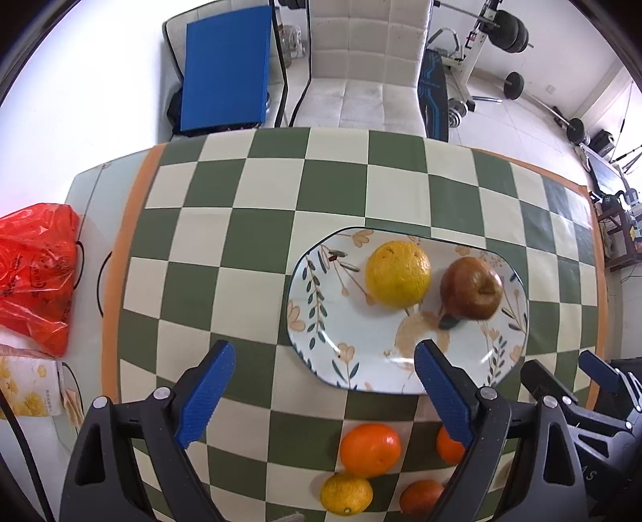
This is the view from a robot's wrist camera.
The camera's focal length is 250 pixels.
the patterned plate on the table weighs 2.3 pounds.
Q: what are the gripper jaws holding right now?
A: nothing
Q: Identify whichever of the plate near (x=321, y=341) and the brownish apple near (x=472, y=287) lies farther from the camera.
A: The plate.
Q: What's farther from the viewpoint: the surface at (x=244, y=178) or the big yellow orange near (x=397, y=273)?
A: That's the surface at (x=244, y=178).
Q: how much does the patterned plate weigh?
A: the patterned plate weighs 2.3 pounds.
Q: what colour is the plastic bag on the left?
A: red
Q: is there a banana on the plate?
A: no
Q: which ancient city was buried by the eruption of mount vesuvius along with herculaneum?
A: pompeii
